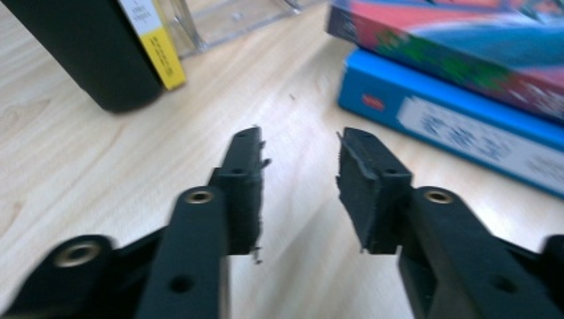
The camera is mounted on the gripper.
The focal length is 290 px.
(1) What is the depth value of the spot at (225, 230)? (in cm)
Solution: 6.4
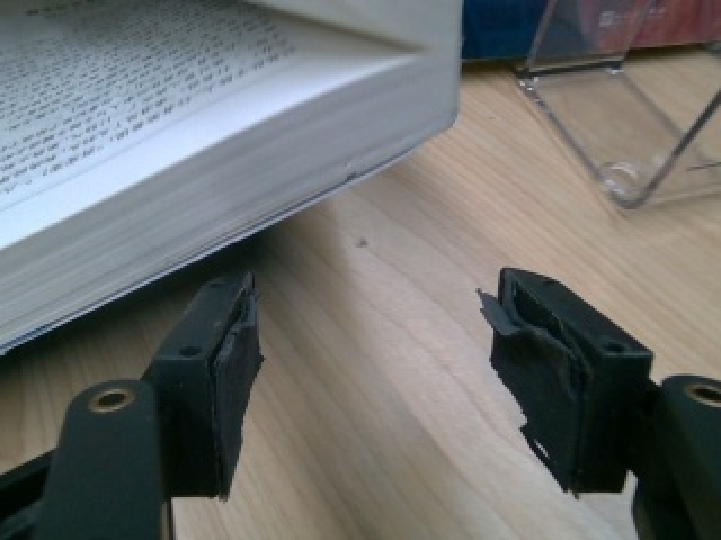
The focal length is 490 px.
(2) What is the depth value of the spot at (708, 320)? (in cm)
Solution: 15.1
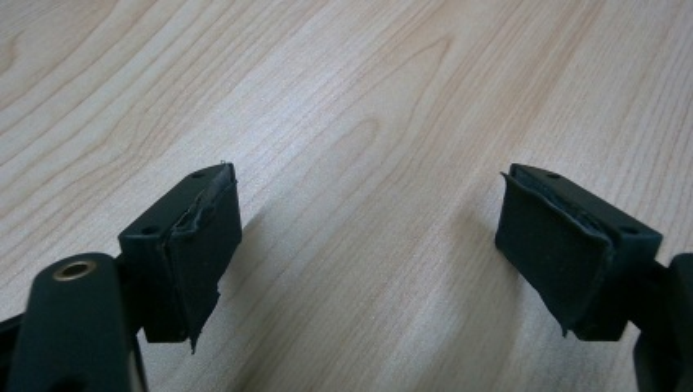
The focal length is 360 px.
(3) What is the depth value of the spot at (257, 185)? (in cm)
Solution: 10.8
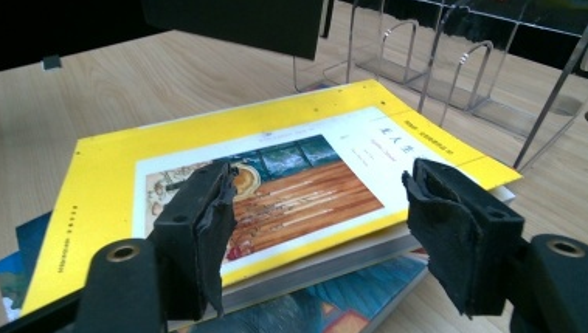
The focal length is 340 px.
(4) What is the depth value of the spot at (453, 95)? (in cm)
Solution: 37.3
